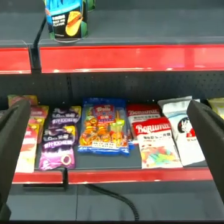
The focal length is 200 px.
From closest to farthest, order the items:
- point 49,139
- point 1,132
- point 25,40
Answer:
point 1,132
point 25,40
point 49,139

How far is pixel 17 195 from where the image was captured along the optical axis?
2.986ft

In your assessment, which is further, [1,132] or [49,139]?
[49,139]

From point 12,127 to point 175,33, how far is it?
31.6 cm

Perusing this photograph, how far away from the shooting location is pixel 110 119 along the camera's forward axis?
0.713 m

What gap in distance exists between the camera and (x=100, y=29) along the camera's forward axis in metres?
0.351

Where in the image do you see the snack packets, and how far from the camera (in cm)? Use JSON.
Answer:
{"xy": [101, 124], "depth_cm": 69.5}

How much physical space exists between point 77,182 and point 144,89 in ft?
1.352

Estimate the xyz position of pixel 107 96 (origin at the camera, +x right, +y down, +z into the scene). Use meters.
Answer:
(-0.017, -0.059, 0.789)

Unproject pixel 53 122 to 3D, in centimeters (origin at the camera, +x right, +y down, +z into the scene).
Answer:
(-20.8, 4.0, 71.8)

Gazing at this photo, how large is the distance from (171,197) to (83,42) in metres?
0.891

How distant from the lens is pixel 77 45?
0.314 meters

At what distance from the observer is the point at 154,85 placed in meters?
0.780

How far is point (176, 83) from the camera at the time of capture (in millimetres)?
786

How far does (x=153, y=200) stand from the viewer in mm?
960

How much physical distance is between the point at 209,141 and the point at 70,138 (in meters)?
0.602

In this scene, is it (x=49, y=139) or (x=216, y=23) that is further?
(x=49, y=139)

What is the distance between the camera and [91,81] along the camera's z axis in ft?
2.429
